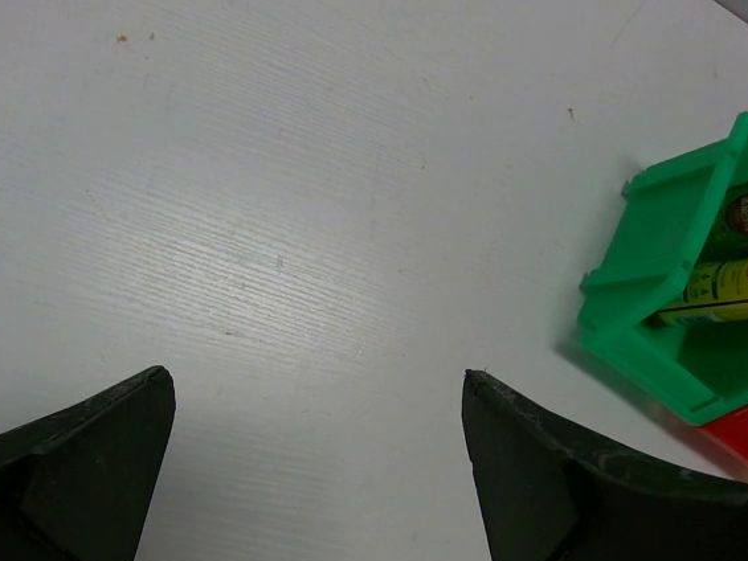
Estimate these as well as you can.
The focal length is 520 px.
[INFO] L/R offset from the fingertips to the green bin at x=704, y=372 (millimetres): 282 right
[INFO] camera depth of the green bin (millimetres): 385
